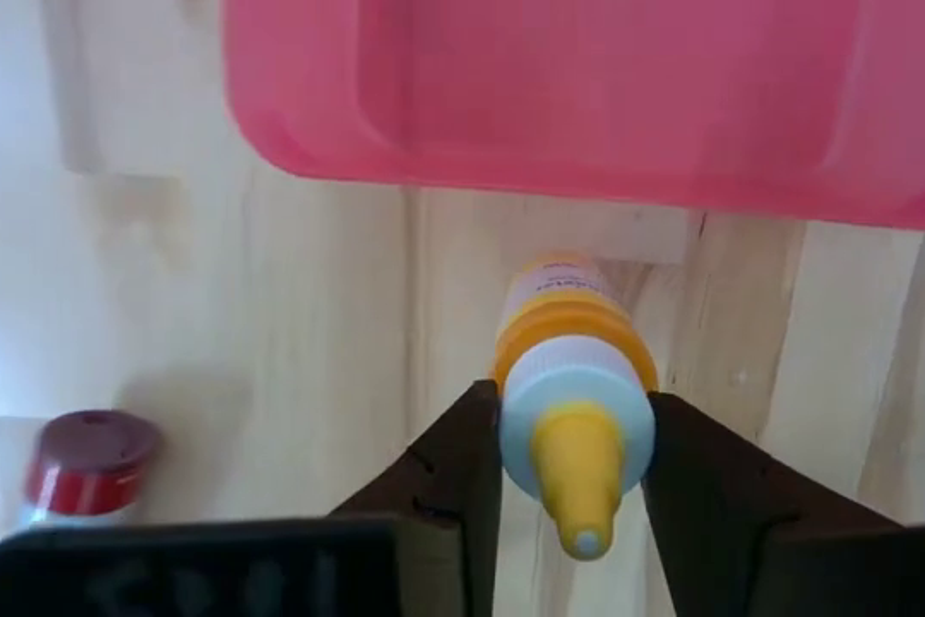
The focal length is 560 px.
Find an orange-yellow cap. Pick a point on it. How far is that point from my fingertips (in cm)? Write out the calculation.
Where the fingertips would meet: pixel (578, 410), depth: about 11.0 cm
Orange-yellow cap: pixel (578, 453), depth: about 8.2 cm
Forward = object depth - fingertip depth = 8.2 - 11.0 = -2.8 cm
Right of the fingertips: about -0.3 cm
Down from the fingertips: about 0.1 cm
Straight-line distance = sqrt(forward^2 + right^2 + down^2) = sqrt((-2.8)^2 + (-0.3)^2 + 0.1^2) = 2.8 cm
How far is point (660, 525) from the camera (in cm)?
9.0
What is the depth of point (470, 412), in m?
0.088
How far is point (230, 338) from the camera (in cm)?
20.9
